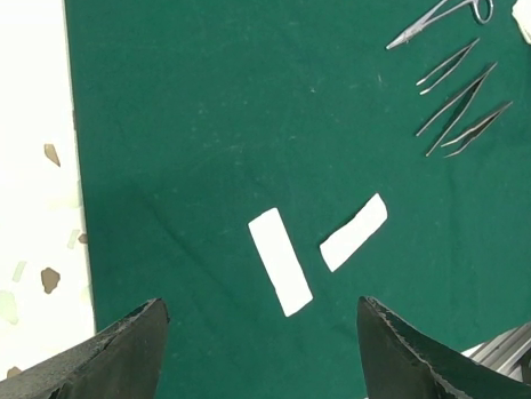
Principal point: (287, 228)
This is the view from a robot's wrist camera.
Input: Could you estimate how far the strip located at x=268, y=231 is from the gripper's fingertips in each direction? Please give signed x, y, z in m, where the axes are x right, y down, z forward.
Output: [-0.004, -0.023, 0.137]
